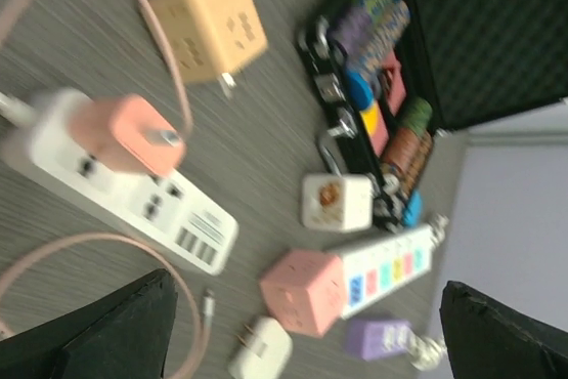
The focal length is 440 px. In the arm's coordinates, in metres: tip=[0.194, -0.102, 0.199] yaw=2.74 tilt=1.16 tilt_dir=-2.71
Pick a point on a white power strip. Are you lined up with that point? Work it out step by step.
White power strip: at (160, 206)
Going straight down, the gripper lands at: (32, 246)
Offset right in the picture ≈ 0.066 m
Offset up in the picture ≈ 0.021 m
Picture right, in the arm's axes = (cos(yaw), sin(yaw)) = (cos(2.74), sin(2.74)) = (-0.920, 0.391)
Picture up, in the arm's axes = (-sin(yaw), cos(yaw)) = (-0.391, -0.920)
Move = offset right × picture right + offset up × picture up = 0.066 × (-0.920, 0.391) + 0.021 × (-0.391, -0.920) = (-0.069, 0.006) m
New position = tip + move = (0.194, -0.102) + (-0.069, 0.006) = (0.125, -0.096) m
Distance to move = √((-0.069)² + 0.006²) = 0.069 m
Lined up (within 0.02 m)? 0.069 ≥ 0.02, so no
